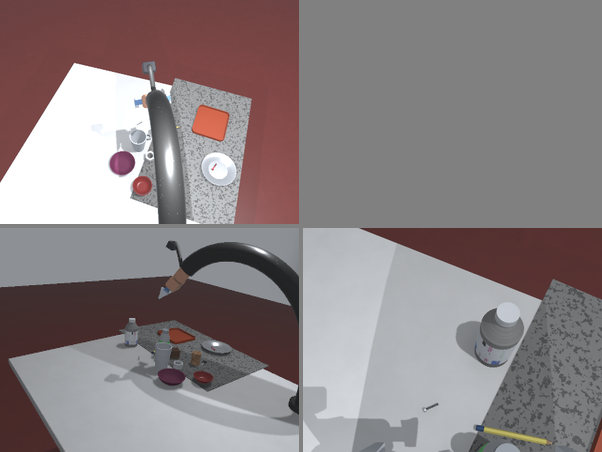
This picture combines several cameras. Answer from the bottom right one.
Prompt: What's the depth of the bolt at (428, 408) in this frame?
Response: Around 17.5 in

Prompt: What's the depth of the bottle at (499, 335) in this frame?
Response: Around 15.3 in

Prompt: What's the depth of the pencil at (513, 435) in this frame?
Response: Around 16.8 in

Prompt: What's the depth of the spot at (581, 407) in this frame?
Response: Around 17.9 in

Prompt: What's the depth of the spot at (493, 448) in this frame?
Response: Around 13.0 in

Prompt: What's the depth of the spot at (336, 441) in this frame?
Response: Around 16.7 in

